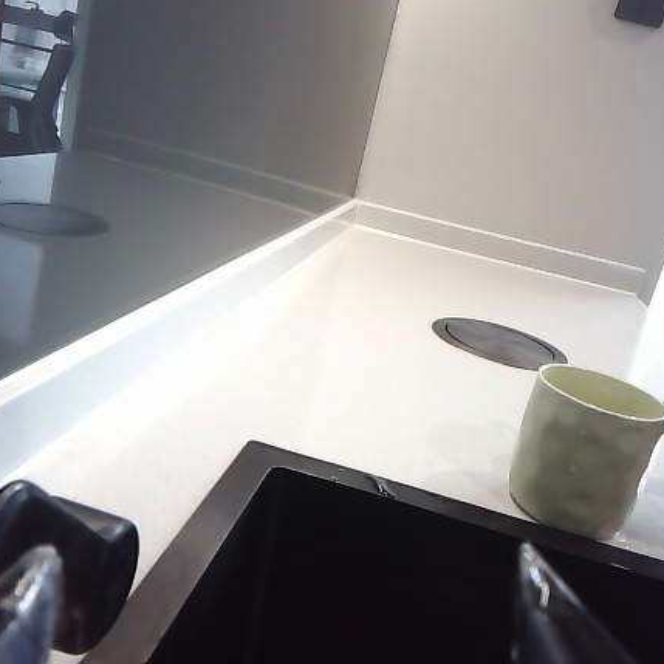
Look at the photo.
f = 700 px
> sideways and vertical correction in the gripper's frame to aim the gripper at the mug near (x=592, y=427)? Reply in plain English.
To line the gripper up with the mug near (x=592, y=427) in its own frame, it should move 161 millimeters right and 216 millimeters down.
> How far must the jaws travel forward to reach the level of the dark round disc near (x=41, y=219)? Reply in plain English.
Depth-wise, along the approach, the dark round disc near (x=41, y=219) lies in front of the fingers by 318 millimeters.
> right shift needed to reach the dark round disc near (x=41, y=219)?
no
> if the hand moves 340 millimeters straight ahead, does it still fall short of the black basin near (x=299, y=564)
no
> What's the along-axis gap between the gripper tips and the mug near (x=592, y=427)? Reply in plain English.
Measured along the approach axis, the fingertips are short of the mug near (x=592, y=427) by 292 millimeters.
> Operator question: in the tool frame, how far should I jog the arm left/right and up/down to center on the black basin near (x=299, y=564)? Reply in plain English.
To line the gripper up with the black basin near (x=299, y=564) in its own frame, it should move 28 millimeters left and 306 millimeters down.
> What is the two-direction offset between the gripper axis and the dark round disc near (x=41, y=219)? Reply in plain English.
In the gripper frame, pointing the fingers straight at the dark round disc near (x=41, y=219) calls for a shift of 177 millimeters left and 83 millimeters down.
